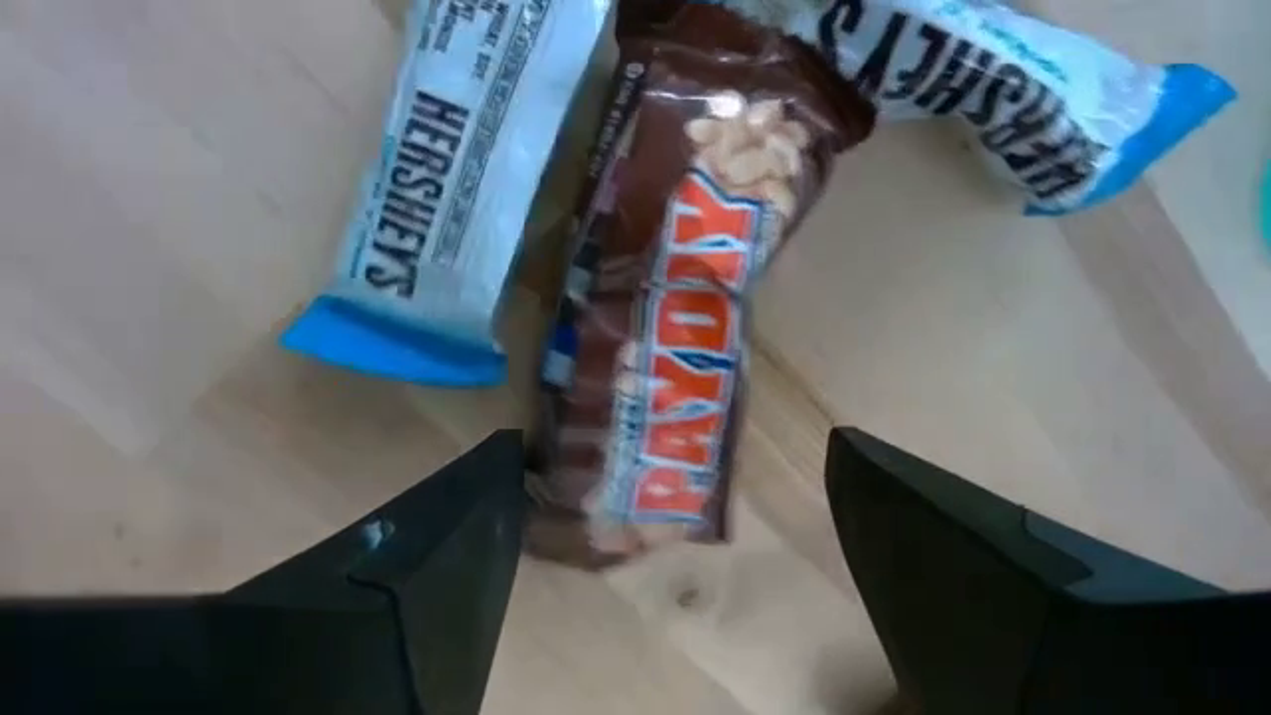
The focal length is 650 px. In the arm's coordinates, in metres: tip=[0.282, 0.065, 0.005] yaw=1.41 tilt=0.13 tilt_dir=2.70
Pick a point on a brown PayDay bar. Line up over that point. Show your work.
Brown PayDay bar: pixel (666, 358)
Spot straight below the gripper: (695, 464)
Error right in the image ≈ -0.005 m
Error up in the image ≈ 0.021 m
Image right, in the arm's axes = (cos(yaw), sin(yaw)) = (cos(1.41), sin(1.41)) = (0.160, 0.987)
Image up, in the arm's axes = (-sin(yaw), cos(yaw)) = (-0.987, 0.160)
Move = error right * image right + error up * image up = -0.005 * (0.160, 0.987) + 0.021 * (-0.987, 0.160) = (-0.022, -0.002) m
Target = tip + move = (0.282, 0.065) + (-0.022, -0.002) = (0.260, 0.063) m
Distance to move = sqrt((-0.022)^2 + (-0.002)^2) = 0.022 m
Lined up before the move (within 0.02 m)? 0.022 >= 0.02, so no
